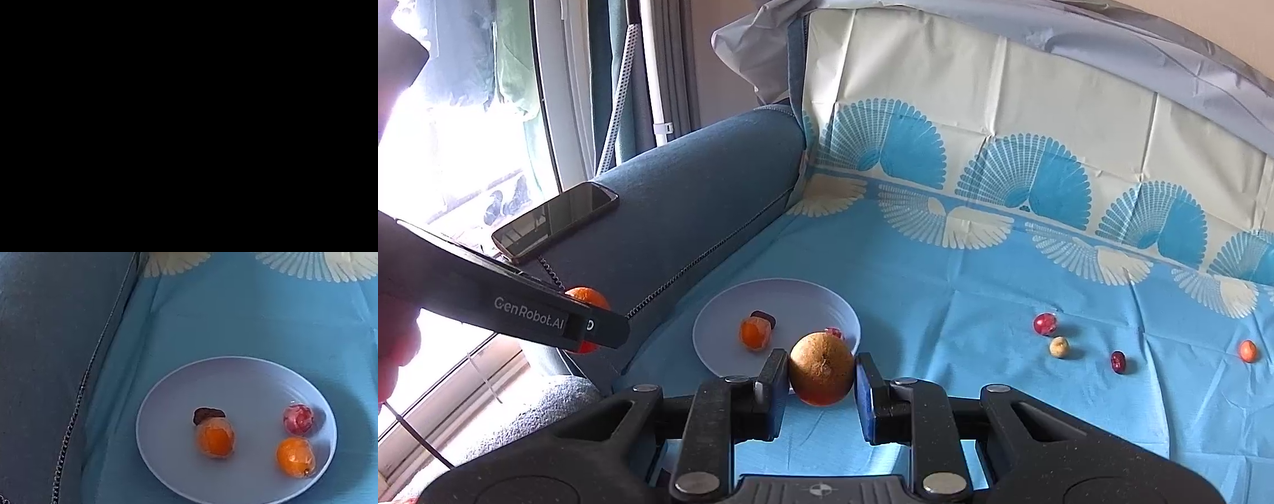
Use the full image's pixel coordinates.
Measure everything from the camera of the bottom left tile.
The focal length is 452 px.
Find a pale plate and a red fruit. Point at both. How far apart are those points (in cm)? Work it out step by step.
Pale plate: pixel (167, 407), depth ≈ 46.9 cm
Red fruit: pixel (300, 418), depth ≈ 45.5 cm
Gap across the image ≈ 13.8 cm
Depth gap = 46.9 - 45.5 = 1.4 cm
Distance = sqrt(gap across the image^2 + depth gap^2) = sqrt(13.8^2 + 1.4^2) = 13.9 cm
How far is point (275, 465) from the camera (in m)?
0.437
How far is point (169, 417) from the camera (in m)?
0.462
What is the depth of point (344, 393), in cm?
52.1
